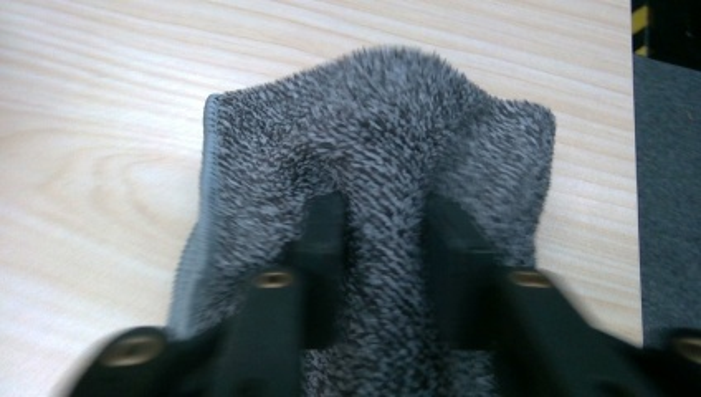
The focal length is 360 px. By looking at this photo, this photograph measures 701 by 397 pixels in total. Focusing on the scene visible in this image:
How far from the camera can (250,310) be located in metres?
0.061

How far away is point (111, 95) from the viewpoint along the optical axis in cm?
16.4

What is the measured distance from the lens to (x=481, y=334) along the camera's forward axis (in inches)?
3.05

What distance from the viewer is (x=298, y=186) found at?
0.348ft

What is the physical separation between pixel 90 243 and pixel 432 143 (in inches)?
5.25

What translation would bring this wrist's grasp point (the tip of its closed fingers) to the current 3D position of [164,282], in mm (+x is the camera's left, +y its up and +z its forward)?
(78, -25, 21)

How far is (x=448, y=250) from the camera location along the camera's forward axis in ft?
0.252

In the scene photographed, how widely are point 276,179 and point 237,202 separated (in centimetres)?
1.3

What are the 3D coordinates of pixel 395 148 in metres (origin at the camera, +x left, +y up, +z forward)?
(-0.013, 0.015, 0.105)

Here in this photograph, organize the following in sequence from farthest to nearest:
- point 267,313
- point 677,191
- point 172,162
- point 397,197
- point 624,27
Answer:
point 677,191
point 624,27
point 172,162
point 397,197
point 267,313

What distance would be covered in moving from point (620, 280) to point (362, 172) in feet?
0.386

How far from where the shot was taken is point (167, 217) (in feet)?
0.470

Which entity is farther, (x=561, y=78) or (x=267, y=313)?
(x=561, y=78)

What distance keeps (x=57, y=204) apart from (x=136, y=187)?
0.031 m

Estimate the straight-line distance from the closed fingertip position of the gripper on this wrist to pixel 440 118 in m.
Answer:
0.037

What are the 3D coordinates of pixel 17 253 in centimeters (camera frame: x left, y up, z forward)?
(12.6, -2.1, 13.6)

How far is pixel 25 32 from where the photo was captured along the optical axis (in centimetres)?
17.6

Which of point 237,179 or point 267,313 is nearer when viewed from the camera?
point 267,313

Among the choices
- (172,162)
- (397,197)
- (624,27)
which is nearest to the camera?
(397,197)

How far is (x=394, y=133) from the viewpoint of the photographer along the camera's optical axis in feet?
0.352

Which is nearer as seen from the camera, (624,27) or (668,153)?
(624,27)

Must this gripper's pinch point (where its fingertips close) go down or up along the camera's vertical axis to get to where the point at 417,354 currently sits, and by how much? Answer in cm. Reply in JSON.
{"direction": "down", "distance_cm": 3.2}

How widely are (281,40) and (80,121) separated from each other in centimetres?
9.9

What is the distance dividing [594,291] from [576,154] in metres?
0.061

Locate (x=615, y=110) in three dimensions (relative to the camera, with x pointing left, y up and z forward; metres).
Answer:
(-0.129, 0.043, 0.173)

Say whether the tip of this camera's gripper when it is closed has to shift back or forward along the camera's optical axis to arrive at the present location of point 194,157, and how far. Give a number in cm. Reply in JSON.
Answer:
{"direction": "forward", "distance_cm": 4.1}

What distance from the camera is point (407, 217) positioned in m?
0.098
